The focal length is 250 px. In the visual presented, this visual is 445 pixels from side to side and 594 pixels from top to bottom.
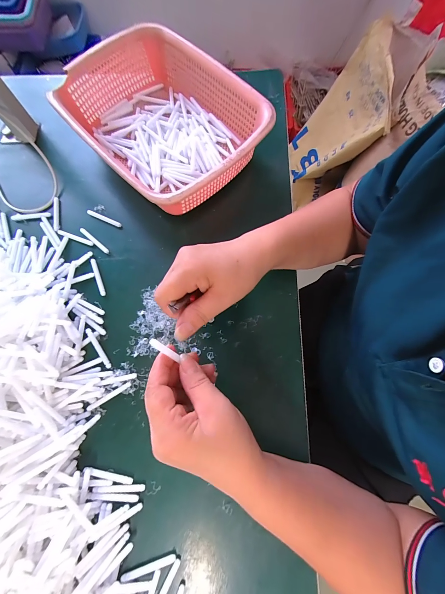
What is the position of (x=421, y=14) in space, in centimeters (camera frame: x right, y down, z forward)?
(63.0, -89.3, 77.8)

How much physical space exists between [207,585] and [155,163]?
1.734ft

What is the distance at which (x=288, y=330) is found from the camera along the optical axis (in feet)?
1.079

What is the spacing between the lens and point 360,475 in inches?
14.98

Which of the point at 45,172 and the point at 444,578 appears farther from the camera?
the point at 45,172

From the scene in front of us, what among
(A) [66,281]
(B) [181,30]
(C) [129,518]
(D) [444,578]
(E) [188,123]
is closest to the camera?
(D) [444,578]

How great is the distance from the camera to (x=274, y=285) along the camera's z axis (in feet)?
1.126

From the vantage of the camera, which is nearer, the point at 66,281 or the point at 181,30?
the point at 66,281

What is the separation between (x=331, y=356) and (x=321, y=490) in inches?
8.09

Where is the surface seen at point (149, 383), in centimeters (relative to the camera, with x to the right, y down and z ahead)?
(-6.1, 7.2, 20.6)

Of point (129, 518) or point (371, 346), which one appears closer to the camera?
point (371, 346)

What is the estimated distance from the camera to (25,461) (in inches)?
10.43

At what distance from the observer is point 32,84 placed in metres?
0.445

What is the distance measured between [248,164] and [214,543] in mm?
488

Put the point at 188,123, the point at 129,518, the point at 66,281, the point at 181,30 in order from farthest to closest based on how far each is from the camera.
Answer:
the point at 181,30 → the point at 188,123 → the point at 66,281 → the point at 129,518

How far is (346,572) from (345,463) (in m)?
0.194

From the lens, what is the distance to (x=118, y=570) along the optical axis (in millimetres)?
258

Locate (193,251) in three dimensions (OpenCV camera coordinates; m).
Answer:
(-0.028, -0.043, 0.234)

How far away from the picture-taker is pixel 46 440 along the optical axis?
27.7cm

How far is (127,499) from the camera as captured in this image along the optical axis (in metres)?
0.277

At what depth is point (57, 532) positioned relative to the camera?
0.826 ft

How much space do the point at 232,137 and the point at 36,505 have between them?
1.756ft

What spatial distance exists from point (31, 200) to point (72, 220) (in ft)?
0.296
